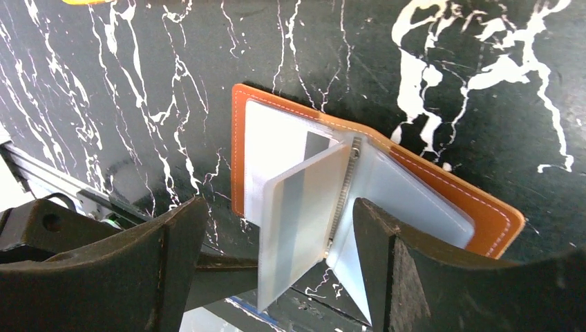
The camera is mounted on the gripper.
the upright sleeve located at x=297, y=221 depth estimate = 6 inches
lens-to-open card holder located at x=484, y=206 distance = 5 inches
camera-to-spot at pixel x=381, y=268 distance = 4 inches
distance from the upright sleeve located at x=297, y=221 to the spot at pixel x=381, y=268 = 2 inches
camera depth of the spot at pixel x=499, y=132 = 5 inches
